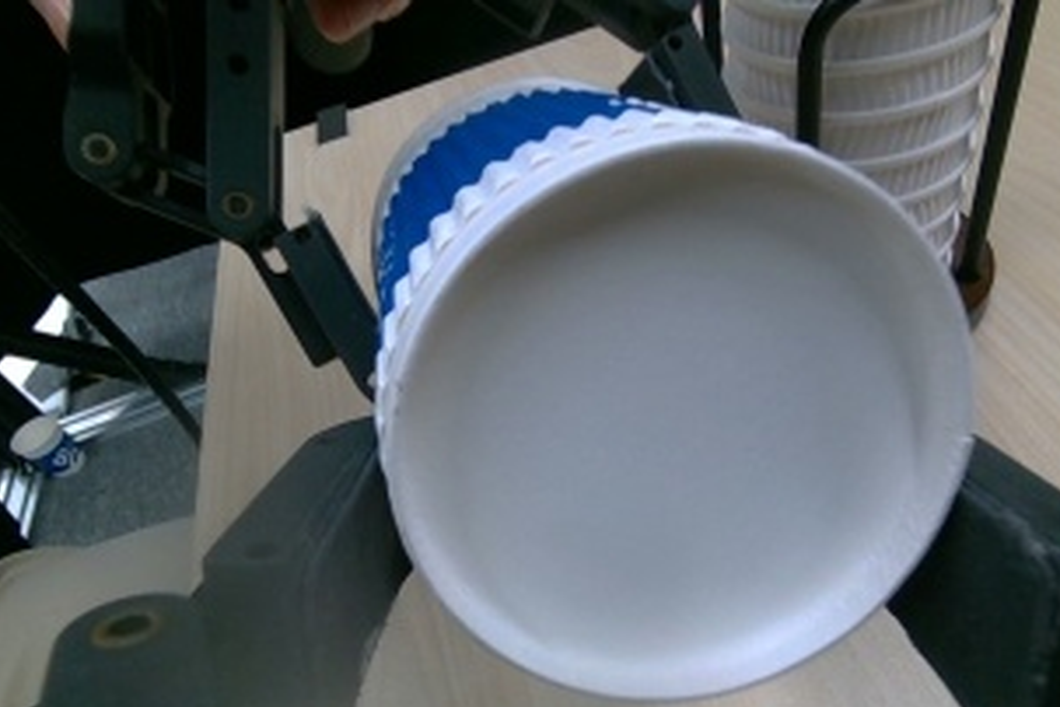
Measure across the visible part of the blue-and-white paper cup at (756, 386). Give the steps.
True span ≈ 5.8 cm
Edges: (378, 394), (969, 382)
Span in the image = √((969 − 378)² + (394 − 382)²) = 591 px
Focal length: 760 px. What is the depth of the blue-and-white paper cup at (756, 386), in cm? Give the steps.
Distance = focal length × true span ÷ span in the image = 760 × 5.8 ÷ 591 = 7.5 cm
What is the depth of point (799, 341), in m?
0.08
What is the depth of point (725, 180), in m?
0.07
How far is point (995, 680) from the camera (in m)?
0.08
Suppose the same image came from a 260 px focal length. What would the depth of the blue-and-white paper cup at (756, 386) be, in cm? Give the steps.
Distance = focal length × true span ÷ span in the image = 260 × 5.8 ÷ 591 = 2.6 cm
